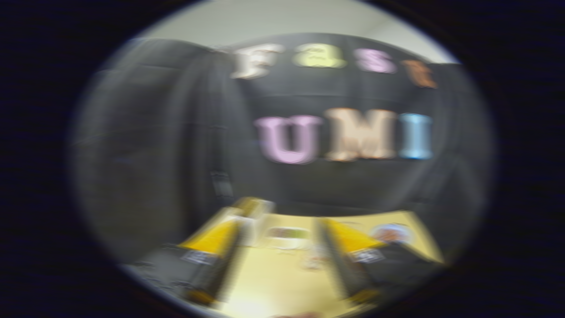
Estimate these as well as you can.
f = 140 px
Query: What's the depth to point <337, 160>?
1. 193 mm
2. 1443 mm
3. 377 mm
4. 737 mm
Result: 4
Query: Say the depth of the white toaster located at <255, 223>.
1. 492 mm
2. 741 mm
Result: 1
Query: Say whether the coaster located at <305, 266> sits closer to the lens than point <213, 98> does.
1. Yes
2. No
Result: 1
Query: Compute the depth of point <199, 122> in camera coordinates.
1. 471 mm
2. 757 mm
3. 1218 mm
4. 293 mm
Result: 2
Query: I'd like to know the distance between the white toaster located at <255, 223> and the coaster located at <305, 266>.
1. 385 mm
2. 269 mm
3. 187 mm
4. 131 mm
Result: 2
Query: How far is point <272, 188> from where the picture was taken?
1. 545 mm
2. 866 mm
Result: 2
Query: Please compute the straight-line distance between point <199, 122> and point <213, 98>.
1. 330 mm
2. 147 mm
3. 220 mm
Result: 3
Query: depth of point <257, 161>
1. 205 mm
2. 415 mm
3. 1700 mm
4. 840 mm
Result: 4
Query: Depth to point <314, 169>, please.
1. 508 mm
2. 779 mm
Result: 2
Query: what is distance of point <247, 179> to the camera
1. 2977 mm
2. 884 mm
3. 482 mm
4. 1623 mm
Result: 2
